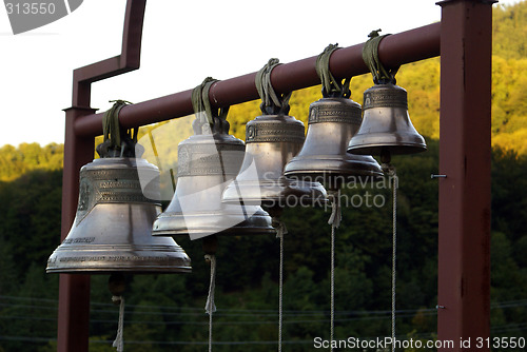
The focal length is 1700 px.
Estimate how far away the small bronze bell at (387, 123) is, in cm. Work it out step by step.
Edges: (348, 145), (426, 145)
True size ≈ 24.1 cm
Size in the image = 426 − 348 = 78 px
Depth = focal length × true size ÷ size in the image = 1700 × 24.1 ÷ 78 = 525.3 cm
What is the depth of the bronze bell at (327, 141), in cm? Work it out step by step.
Edges: (284, 171), (382, 171)
True size ≈ 31.8 cm
Size in the image = 382 − 284 = 98 px
Depth = focal length × true size ÷ size in the image = 1700 × 31.8 ÷ 98 = 551.6 cm
